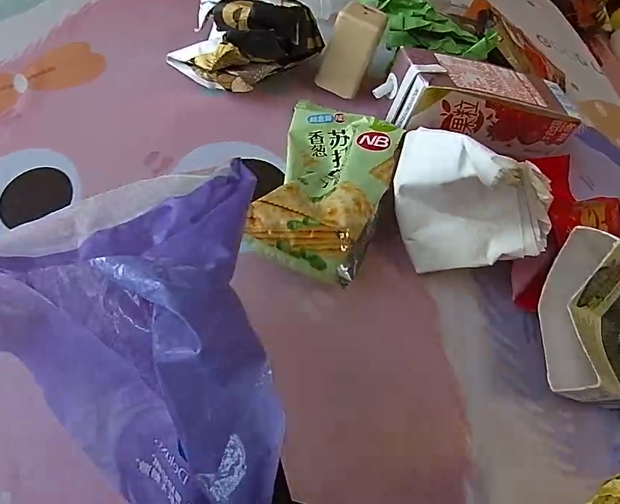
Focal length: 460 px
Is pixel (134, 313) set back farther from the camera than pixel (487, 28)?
No.
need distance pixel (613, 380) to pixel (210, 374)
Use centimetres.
19.7 cm.
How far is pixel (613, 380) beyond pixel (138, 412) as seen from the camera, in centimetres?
10.7 cm.
